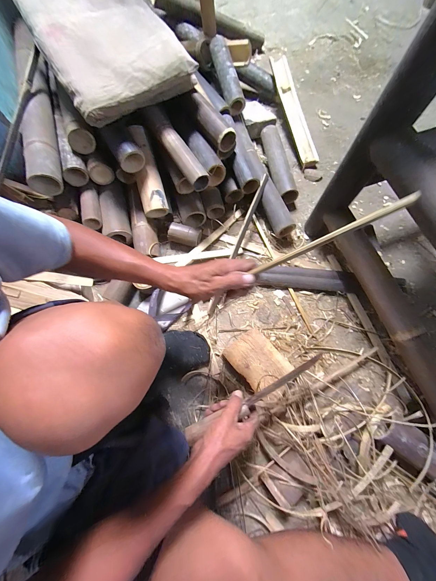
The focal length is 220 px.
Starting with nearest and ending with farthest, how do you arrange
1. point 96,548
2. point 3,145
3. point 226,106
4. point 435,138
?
1. point 96,548
2. point 435,138
3. point 3,145
4. point 226,106

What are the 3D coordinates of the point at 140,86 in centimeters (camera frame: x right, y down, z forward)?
(-16.8, -44.6, 47.8)

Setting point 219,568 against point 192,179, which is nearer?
point 219,568

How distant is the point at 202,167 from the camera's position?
54.0 centimetres

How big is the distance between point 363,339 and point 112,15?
1024mm

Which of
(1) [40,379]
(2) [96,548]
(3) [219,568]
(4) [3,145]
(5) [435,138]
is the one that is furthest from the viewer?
(4) [3,145]

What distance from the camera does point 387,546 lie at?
1.414 ft

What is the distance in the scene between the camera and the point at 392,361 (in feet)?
1.908

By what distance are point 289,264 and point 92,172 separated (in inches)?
24.53

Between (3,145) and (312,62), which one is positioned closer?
(3,145)

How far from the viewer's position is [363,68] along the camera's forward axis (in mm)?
925

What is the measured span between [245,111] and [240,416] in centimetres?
93.7

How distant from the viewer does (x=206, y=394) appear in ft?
1.845

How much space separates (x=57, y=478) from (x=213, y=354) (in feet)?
1.232

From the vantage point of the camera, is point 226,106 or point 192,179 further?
point 226,106

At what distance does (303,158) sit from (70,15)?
0.716 m

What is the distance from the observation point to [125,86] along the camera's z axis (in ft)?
1.551

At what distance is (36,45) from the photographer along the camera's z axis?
0.495 m

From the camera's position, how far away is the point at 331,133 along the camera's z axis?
83.0 centimetres

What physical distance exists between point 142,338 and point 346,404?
0.528m

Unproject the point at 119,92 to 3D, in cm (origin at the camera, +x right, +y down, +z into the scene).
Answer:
(-21.2, -42.4, 47.0)

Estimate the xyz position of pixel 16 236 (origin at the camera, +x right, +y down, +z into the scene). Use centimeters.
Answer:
(-21.5, -5.9, 23.6)

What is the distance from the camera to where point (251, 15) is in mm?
1054
